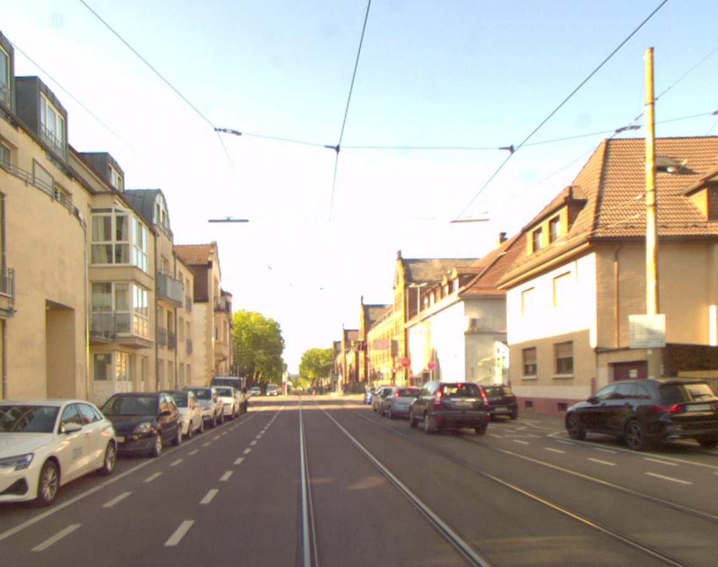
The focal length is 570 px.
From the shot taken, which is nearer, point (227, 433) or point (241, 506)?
point (241, 506)

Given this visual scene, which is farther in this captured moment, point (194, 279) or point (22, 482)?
point (194, 279)

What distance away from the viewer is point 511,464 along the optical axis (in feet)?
36.8

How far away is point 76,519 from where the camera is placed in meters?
6.62

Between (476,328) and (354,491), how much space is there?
1291 inches

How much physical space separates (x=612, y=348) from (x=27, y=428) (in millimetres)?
20529

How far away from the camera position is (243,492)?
8.39 m

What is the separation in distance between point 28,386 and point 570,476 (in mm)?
13175

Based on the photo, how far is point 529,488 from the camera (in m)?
8.72

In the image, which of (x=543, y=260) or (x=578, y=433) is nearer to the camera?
(x=578, y=433)

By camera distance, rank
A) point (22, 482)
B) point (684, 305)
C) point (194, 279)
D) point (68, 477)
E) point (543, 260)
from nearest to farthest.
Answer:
point (22, 482)
point (68, 477)
point (684, 305)
point (543, 260)
point (194, 279)

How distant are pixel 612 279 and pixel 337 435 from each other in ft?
41.1

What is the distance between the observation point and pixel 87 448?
8281mm

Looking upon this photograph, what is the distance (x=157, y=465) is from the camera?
11.3 metres

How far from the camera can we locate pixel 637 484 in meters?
9.33

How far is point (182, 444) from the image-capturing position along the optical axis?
1454 centimetres

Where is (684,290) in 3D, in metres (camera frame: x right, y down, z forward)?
(12.14, 0.50, 23.33)

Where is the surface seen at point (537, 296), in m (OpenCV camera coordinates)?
(8.29, 0.83, 28.38)

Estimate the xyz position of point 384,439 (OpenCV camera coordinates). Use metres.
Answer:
(0.67, 4.56, 16.09)

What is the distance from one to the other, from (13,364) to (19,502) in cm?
879

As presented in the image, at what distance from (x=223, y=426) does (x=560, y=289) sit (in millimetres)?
15874

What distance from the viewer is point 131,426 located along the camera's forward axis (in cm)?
1157

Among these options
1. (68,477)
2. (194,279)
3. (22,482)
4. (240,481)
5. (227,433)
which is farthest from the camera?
(194,279)
